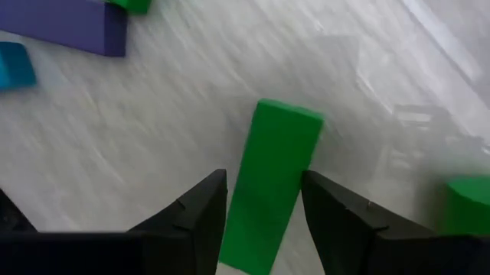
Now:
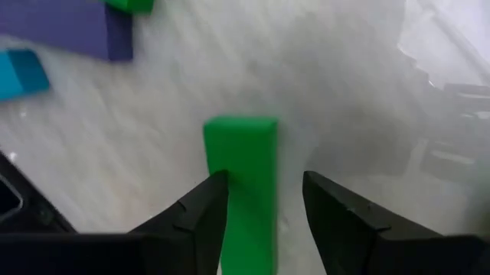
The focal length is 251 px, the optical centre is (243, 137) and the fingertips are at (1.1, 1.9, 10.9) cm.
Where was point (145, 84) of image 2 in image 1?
[137, 80]
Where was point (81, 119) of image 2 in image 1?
[67, 115]
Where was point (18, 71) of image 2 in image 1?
[6, 63]
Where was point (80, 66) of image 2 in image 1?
[71, 62]
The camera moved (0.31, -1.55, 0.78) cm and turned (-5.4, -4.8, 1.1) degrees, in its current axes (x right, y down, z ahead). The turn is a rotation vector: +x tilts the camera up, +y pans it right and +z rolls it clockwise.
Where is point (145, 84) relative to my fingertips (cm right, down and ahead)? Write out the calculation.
In image 1: (137, 80)
Lens distortion: small
Corrected for the turn = (137, 80) rotated by (5.4, 4.8, -1.1) degrees = (157, 59)
Disparity in y = 59 − 84 = -25 px
Pixels from centre = 59 − 137 = -78 px
Depth = (focal length × move down − pixels from centre × move ahead) / disparity = (251 × (-1.55) − (-78) × 0.78) / (-25) = (-389.05 − (-60.84)) / (-25) = -328.21 / (-25) = 13.1 cm
Right of the camera = (x − centre x) × depth / focal length = (145 − 243) × 13.1 / 251 = -5.1 cm
Down from the camera = (y − centre y) × depth / focal length = (84 − 137) × 13.1 / 251 = -2.8 cm
From the fingertips = (right, down, depth) − fingertips = (-5.1, -2.8, 13.1) − (1.1, 1.9, 10.9) = (-6.2, -4.7, 2.2) cm
If I closed now, would that point be between the fingertips? no
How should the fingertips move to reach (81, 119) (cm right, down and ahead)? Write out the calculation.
In image 1: (67, 115)
Lens distortion: small
Corrected for the turn = (67, 115) rotated by (5.4, 4.8, -1.1) degrees = (94, 96)
Disparity in y = 96 − 119 = -23 px
Pixels from centre = 96 − 137 = -41 px
Depth = (focal length × move down − pixels from centre × move ahead) / disparity = (251 × (-1.55) − (-41) × 0.78) / (-23) = (-389.05 − (-31.98)) / (-23) = -357.07 / (-23) = 15.5 cm
Right of the camera ≈ -10.2 cm
Down from the camera ≈ -1.1 cm
From the fingertips = (right, down, depth) − fingertips = (-10.2, -1.1, 15.5) − (1.1, 1.9, 10.9) = (-11.3, -3.0, 4.6) cm
If I closed now, would that point be between the fingertips? no
